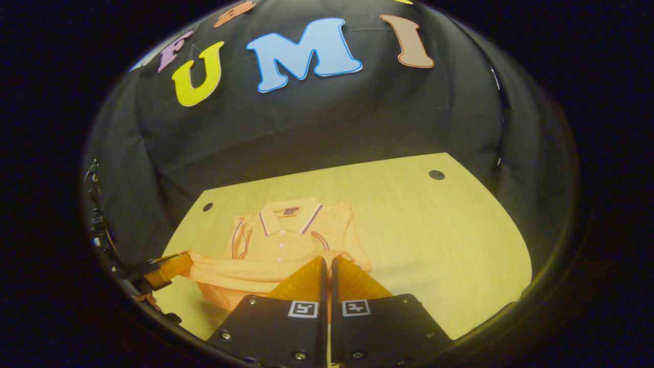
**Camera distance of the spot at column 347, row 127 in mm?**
It's roughly 498mm from the lens.

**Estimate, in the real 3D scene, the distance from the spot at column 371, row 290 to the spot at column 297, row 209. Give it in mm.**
They're about 344mm apart.

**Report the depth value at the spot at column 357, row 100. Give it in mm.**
It's about 443mm away.

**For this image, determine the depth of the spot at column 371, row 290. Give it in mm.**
The spot at column 371, row 290 sits about 83mm away.

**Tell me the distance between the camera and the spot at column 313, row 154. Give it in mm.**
The depth is 553mm.

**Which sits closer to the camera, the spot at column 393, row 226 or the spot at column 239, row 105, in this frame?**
Closer: the spot at column 393, row 226

